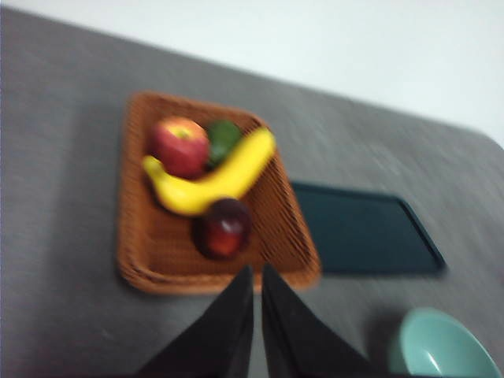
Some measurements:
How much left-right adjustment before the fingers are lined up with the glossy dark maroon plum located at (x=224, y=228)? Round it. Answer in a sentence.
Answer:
The left-right offset of the glossy dark maroon plum located at (x=224, y=228) with respect to the end effector is 3 centimeters to the left.
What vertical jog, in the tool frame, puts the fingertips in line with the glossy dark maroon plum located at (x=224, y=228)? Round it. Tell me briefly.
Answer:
The gripper should go 9 centimeters down.
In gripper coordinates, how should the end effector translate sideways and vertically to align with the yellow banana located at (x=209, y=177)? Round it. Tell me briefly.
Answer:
It's 6 centimeters to the left and 6 centimeters down.
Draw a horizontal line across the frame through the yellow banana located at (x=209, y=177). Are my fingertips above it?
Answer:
No.
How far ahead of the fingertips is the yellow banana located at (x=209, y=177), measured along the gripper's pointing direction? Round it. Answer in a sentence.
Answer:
In the gripper's forward direction, the gap from the tips to the yellow banana located at (x=209, y=177) measures 29 centimeters.
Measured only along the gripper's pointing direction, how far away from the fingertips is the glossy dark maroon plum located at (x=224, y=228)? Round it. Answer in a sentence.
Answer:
Measured along the approach axis, the fingertips are short of the glossy dark maroon plum located at (x=224, y=228) by 21 centimeters.
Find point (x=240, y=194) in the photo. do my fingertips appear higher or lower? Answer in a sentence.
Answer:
The fingertips are lower in the photo.
